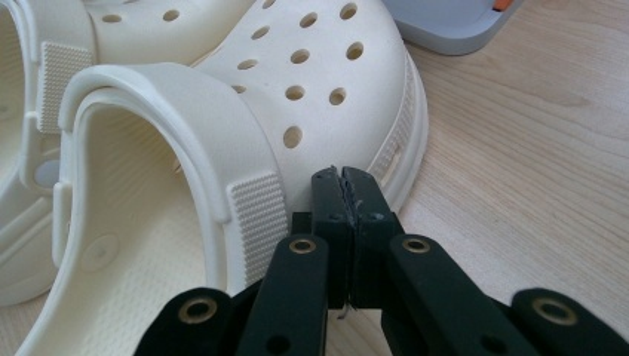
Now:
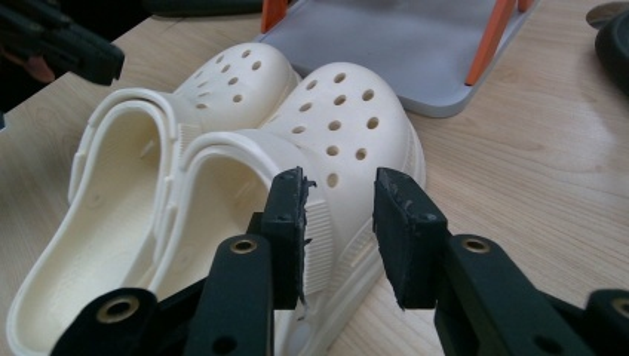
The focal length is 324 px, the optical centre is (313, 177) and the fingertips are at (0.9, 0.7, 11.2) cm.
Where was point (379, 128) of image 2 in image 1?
[363, 58]
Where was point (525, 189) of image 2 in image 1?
[554, 159]
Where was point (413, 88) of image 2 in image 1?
[421, 12]
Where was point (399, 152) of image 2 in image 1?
[393, 90]
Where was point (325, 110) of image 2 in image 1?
[287, 35]
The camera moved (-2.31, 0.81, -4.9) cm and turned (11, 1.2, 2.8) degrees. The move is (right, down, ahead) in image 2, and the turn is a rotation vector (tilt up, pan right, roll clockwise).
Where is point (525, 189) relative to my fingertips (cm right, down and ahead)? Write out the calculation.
In image 1: (554, 159)
Lens distortion: small
Corrected for the turn = (554, 159) rotated by (-11, -1.2, -2.8) degrees = (545, 210)
Disparity in y = 210 - 189 = 21 px
Pixels from centre = 210 - 177 = 33 px
Depth = (focal length * move down - pixels from centre * move ahead) / disparity = (324 * 0.81 - 33 * (-4.9)) / 21 = (262.44 - (-161.7)) / 21 = 424.14 / 21 = 20.2 cm
Right of the camera ~ 13.4 cm
Down from the camera ~ 0.7 cm
From the fingertips = (right, down, depth) - fingertips = (13.4, 0.7, 20.2) - (0.9, 0.7, 11.2) = (12.5, 0.0, 9.0) cm
Would closing now pinch that exact spot? no
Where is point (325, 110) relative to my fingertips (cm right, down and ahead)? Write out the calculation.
In image 1: (287, 35)
Lens distortion: small
Corrected for the turn = (287, 35) rotated by (-11, -1.2, -2.8) degrees = (277, 105)
Disparity in x = 277 - 325 = -48 px
Pixels from centre = 277 - 313 = -36 px
Depth = (focal length * move right - pixels from centre * move ahead) / disparity = (324 * (-2.31) - (-36) * (-4.9)) / (-48) = (-748.44 - 176.4) / (-48) = -924.84 / (-48) = 19.3 cm
Right of the camera = (x - centre x) * depth / focal length = (325 - 313) * 19.3 / 324 = 0.7 cm
Down from the camera = (y - centre y) * depth / focal length = (110 - 177) * 19.3 / 324 = -4.0 cm
From the fingertips = (right, down, depth) - fingertips = (0.7, -4.0, 19.3) - (0.9, 0.7, 11.2) = (-0.2, -4.7, 8.1) cm
Would closing now pinch that exact spot? no
